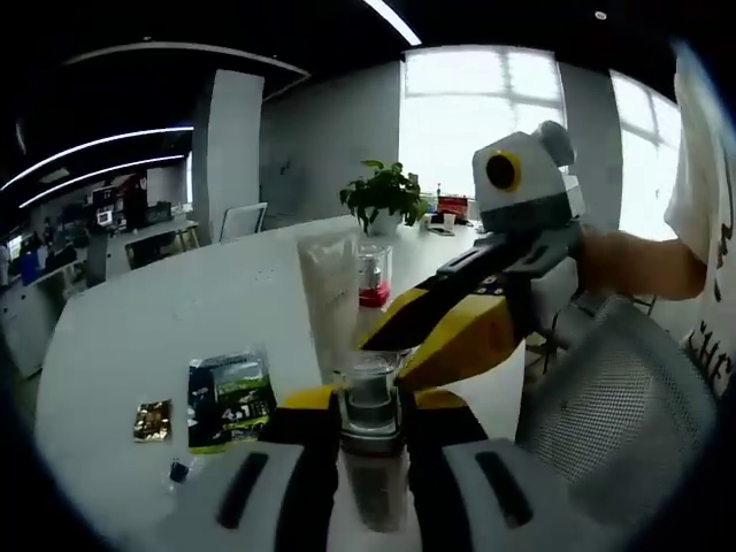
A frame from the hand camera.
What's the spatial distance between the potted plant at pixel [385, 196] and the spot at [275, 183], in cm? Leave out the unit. 296.3
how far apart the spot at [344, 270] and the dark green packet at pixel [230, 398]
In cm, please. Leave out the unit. 21.3
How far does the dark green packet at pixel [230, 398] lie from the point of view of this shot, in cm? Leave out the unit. 22.2
